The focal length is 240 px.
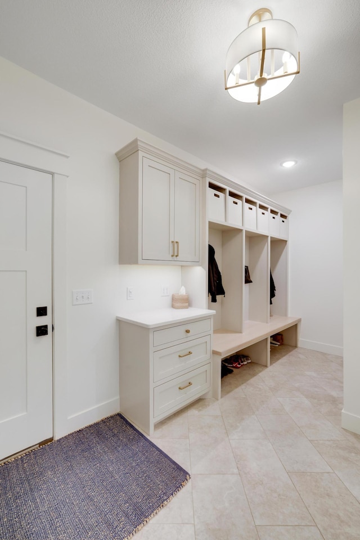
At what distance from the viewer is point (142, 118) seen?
227cm

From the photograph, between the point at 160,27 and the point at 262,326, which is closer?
the point at 160,27

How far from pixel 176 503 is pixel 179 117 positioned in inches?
115

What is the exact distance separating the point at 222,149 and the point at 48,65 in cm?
186

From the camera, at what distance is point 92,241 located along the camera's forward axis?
2037mm

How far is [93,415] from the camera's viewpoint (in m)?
2.04

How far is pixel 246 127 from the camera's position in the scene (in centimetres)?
236

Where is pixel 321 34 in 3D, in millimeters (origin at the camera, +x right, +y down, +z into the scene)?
(864, -1440, 1441)

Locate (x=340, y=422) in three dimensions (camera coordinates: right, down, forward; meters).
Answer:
(1.40, 1.33, 2.06)

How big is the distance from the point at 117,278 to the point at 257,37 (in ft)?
6.26

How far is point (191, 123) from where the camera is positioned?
2.33 meters

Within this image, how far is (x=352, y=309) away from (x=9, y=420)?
9.00 feet

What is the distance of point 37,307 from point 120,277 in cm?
72

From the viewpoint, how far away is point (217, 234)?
10.8 feet

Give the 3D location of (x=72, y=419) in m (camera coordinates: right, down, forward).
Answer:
(-0.87, 1.21, 1.91)

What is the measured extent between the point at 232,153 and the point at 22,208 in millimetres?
2405

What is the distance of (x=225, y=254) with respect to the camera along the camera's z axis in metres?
3.29

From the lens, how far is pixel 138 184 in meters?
2.01

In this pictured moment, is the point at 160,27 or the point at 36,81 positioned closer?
the point at 160,27

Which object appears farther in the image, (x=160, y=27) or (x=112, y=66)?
(x=112, y=66)

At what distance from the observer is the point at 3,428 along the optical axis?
5.24ft

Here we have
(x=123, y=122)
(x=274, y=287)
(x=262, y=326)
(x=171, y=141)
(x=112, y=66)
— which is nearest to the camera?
(x=112, y=66)

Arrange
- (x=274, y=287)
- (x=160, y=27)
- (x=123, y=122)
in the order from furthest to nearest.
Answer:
(x=274, y=287) → (x=123, y=122) → (x=160, y=27)
